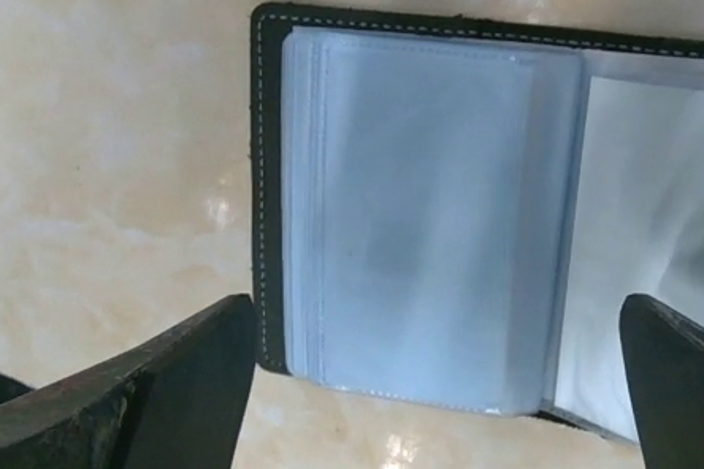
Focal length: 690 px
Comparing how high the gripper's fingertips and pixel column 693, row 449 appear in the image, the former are higher.
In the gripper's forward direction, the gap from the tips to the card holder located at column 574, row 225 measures 0.024 meters.
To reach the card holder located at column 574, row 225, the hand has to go right.
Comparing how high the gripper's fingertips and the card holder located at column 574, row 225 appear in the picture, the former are lower.
